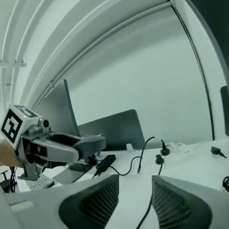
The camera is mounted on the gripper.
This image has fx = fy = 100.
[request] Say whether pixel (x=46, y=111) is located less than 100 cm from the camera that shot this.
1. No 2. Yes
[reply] 2
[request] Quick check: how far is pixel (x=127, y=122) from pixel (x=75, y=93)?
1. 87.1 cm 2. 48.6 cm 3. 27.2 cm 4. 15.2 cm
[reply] 1
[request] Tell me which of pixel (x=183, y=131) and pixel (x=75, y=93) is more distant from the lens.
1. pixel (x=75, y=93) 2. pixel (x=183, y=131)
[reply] 1
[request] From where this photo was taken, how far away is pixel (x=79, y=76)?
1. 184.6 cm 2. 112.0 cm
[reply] 2
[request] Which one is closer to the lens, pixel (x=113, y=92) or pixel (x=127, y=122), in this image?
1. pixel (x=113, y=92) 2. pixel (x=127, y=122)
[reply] 2
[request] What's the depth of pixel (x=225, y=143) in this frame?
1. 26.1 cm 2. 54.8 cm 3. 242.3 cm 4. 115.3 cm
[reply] 1
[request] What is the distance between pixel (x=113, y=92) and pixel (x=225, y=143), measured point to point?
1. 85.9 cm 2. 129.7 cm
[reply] 1
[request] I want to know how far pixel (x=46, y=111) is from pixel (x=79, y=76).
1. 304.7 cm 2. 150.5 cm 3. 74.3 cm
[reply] 3
